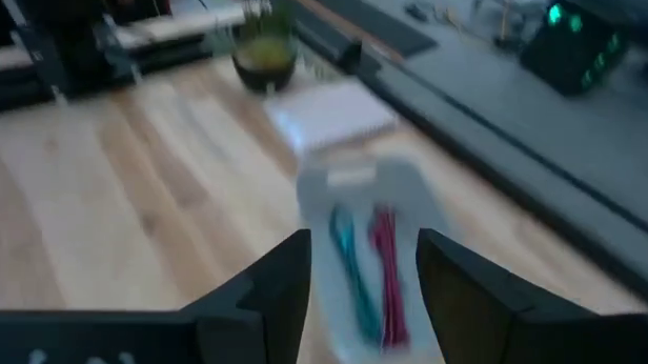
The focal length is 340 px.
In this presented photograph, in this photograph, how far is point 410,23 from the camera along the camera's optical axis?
111.40 inches

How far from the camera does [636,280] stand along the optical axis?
382mm

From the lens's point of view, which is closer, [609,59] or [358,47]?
[358,47]

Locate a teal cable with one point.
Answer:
(349, 270)

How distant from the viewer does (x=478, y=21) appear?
2.95 metres

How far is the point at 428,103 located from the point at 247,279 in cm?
217.3

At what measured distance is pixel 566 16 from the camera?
219.6 centimetres

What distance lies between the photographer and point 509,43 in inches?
105.19

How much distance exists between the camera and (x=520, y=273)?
389 millimetres

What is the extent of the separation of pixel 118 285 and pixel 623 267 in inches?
22.21

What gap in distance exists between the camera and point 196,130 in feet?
1.64

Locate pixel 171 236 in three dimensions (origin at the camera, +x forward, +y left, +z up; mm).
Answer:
(383, 170, -61)

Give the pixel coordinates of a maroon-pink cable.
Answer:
[386, 278]

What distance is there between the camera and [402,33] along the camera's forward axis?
8.842 ft

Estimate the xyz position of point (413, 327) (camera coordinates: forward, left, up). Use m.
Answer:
(0.326, -0.088, -0.142)

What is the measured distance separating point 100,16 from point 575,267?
0.71 metres

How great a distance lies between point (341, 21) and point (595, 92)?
193.9cm

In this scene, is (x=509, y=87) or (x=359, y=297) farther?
(x=509, y=87)

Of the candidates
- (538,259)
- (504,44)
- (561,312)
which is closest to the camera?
(561,312)
